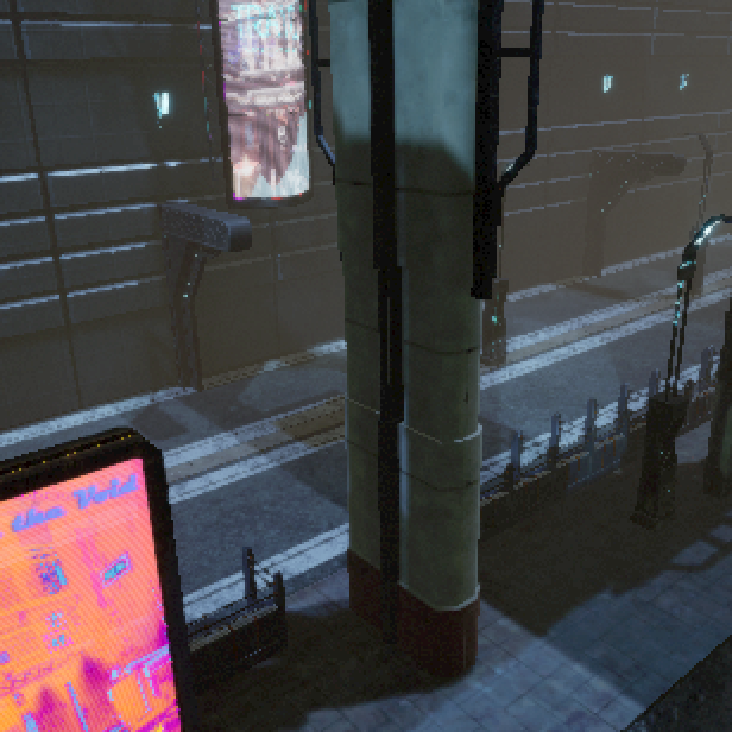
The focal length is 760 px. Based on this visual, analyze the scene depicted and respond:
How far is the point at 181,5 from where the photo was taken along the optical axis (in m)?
18.2

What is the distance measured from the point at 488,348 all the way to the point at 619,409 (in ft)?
16.7

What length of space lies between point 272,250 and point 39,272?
6.58 meters

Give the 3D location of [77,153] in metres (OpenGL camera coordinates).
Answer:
(-6.77, 4.98, -17.80)

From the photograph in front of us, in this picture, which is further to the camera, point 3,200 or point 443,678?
point 3,200

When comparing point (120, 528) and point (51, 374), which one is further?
point (51, 374)

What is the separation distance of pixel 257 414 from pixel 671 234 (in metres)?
24.5

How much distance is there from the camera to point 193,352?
20095 mm

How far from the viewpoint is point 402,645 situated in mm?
10818

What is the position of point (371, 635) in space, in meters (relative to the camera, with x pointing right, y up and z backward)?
(0.08, -4.03, -11.34)

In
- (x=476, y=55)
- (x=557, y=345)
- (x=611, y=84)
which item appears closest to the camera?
(x=476, y=55)

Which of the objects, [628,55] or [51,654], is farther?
[628,55]

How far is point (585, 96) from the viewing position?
28811mm

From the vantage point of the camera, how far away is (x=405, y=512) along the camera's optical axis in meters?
10.0

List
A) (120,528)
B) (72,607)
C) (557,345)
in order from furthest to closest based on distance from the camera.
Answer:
1. (557,345)
2. (120,528)
3. (72,607)

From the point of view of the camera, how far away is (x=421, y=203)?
837cm

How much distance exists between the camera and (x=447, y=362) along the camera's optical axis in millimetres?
8832

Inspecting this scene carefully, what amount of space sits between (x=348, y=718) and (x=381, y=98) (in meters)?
7.68

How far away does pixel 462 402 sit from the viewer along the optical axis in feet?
29.8

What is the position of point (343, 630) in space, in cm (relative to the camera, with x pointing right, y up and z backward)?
(-34, -399, -1145)

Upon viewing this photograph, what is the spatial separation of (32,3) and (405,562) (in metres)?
14.2

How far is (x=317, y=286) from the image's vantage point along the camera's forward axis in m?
23.2

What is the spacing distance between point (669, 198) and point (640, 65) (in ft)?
20.5
